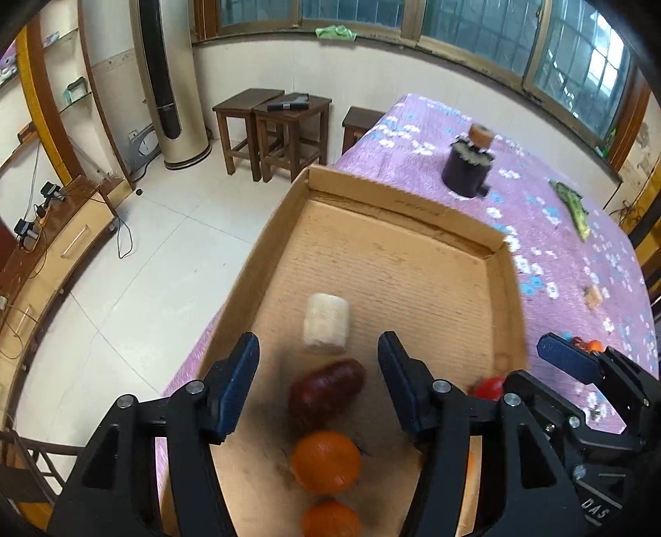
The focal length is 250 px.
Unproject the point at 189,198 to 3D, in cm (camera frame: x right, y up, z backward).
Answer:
(-76.1, 43.1, -133.7)

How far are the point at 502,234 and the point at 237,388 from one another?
24.2 cm

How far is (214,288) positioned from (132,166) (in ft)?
4.290

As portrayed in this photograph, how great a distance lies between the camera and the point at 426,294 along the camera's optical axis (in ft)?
0.622

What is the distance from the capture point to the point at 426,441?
0.202 ft

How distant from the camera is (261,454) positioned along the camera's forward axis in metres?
0.118

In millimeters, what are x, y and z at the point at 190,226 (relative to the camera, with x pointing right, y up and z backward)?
(-677, 236, -1220)

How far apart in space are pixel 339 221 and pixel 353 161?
0.379ft

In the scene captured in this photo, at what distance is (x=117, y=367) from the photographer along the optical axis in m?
0.797

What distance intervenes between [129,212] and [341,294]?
1670 millimetres

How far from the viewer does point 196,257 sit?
1.117 meters

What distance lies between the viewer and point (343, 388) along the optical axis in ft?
0.412

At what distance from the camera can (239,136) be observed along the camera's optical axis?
145.1 cm

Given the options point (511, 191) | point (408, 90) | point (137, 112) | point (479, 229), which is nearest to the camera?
point (479, 229)

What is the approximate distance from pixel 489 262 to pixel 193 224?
133.6 centimetres

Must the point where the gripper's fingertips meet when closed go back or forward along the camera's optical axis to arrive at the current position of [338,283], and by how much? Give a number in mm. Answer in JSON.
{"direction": "forward", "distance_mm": 55}

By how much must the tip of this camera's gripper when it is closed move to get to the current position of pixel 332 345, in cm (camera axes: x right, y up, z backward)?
(0.9, -0.7, -0.8)

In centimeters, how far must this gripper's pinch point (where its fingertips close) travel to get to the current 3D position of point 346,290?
6.1

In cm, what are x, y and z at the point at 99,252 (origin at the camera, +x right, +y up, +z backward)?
(-128.4, 11.1, -108.8)

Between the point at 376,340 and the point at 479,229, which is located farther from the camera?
the point at 479,229

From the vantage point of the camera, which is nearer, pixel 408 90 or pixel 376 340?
pixel 376 340

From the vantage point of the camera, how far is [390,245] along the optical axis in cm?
21.2

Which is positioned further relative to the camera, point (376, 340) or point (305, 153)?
point (305, 153)

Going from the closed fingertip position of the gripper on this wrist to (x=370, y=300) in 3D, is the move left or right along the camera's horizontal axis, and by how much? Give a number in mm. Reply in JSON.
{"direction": "right", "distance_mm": 38}

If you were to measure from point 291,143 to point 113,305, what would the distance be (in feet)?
3.947

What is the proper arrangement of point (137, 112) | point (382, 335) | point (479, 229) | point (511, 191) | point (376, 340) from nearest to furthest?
point (382, 335) → point (376, 340) → point (479, 229) → point (511, 191) → point (137, 112)

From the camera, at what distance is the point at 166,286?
1.027 meters
